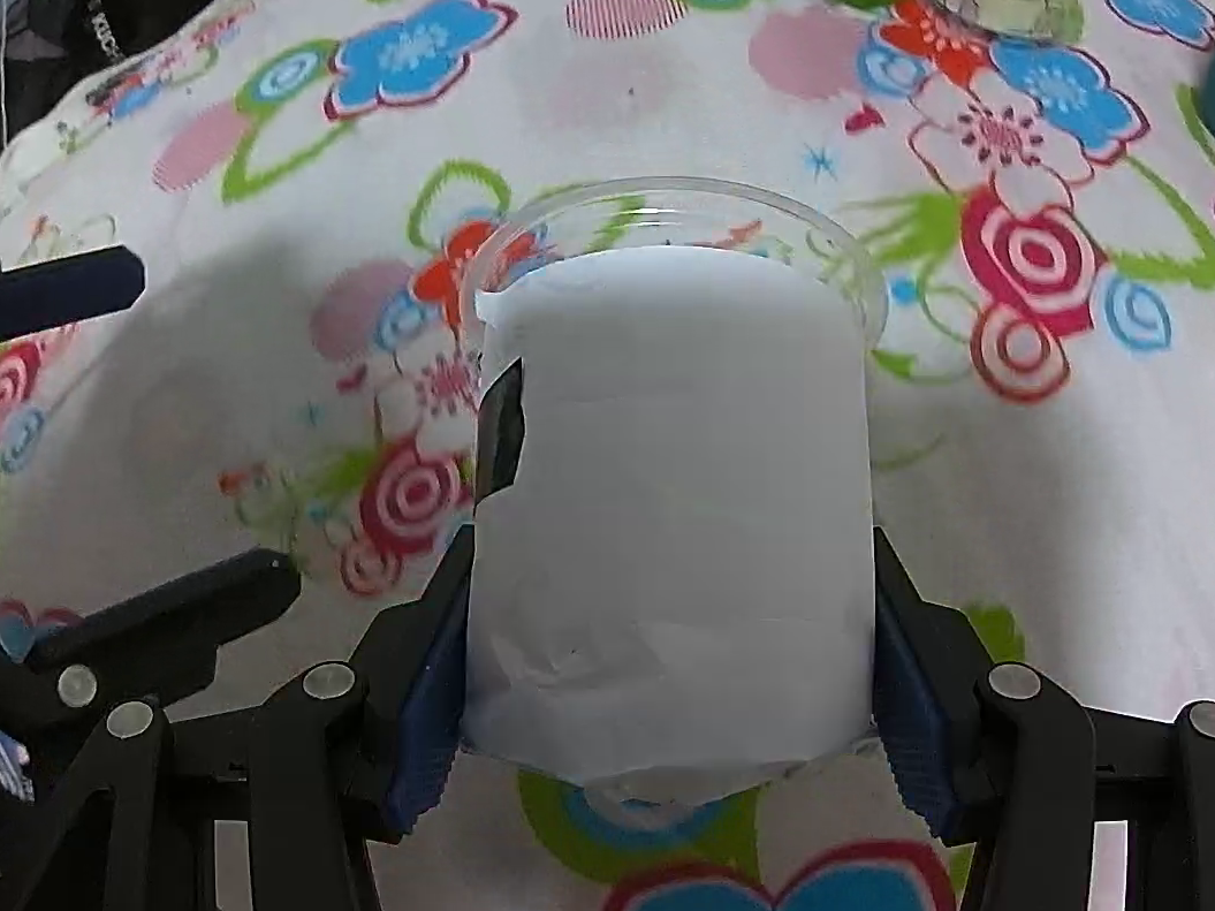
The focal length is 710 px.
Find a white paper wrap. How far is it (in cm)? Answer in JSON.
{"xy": [676, 499], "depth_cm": 8.6}
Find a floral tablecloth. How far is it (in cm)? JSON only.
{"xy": [561, 61], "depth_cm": 25.3}
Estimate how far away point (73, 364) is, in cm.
19.8
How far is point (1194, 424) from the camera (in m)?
0.16
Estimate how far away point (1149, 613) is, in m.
0.13
